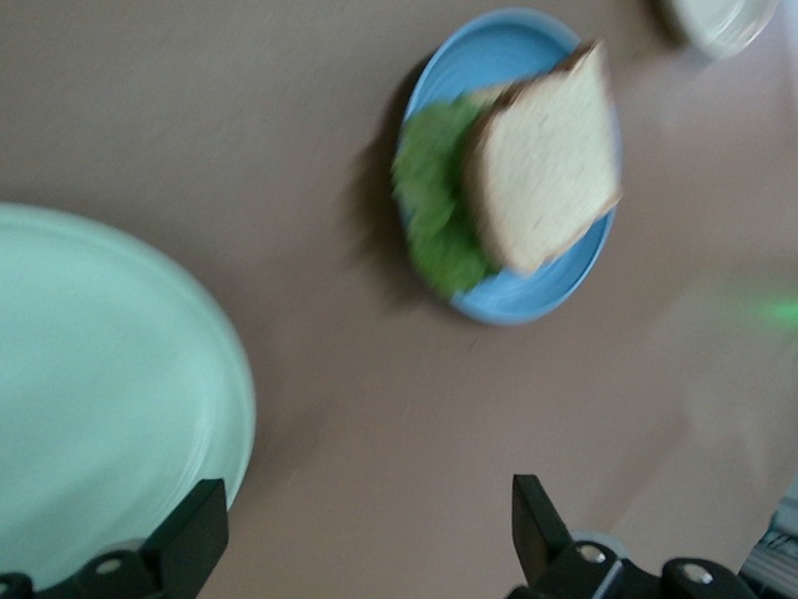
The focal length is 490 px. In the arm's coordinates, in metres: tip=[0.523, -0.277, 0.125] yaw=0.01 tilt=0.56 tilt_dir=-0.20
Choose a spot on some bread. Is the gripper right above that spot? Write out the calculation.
Bread: at (544, 156)
Going straight down, the gripper lands at: (261, 373)
Offset right in the picture ≈ 0.150 m
Offset up in the picture ≈ 0.121 m
Picture right, in the arm's axes = (cos(yaw), sin(yaw)) = (cos(0.01), sin(0.01)) = (1.000, 0.010)
Picture up, in the arm's axes = (-sin(yaw), cos(yaw)) = (-0.010, 1.000)
Move = offset right × picture right + offset up × picture up = 0.150 × (1.000, 0.010) + 0.121 × (-0.010, 1.000) = (0.149, 0.122) m
New position = tip + move = (0.523, -0.277) + (0.149, 0.122) = (0.672, -0.155) m
Distance to move = √(0.149² + 0.122²) = 0.193 m
Lined up (within 0.02 m)? 0.193 ≥ 0.02, so no
